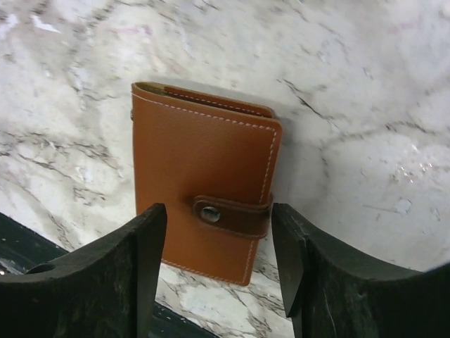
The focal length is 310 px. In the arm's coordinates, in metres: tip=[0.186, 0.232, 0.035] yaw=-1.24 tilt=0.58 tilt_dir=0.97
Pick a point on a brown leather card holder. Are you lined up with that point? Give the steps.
Brown leather card holder: at (207, 136)
Spot straight below the gripper: (221, 206)
Gap right in the image ≈ -0.007 m
Gap up in the image ≈ 0.034 m
Image right, in the arm's axes = (cos(yaw), sin(yaw)) = (cos(-1.24), sin(-1.24)) = (0.325, -0.946)
Image up, in the arm's axes = (-sin(yaw), cos(yaw)) = (0.946, 0.325)
Move = gap right * image right + gap up * image up = -0.007 * (0.325, -0.946) + 0.034 * (0.946, 0.325) = (0.030, 0.018) m
Goal = tip + move = (0.186, 0.232) + (0.030, 0.018) = (0.216, 0.250) m
Distance to move = sqrt(0.030^2 + 0.018^2) = 0.035 m
Lined up (within 0.02 m)? 0.035 >= 0.02, so no
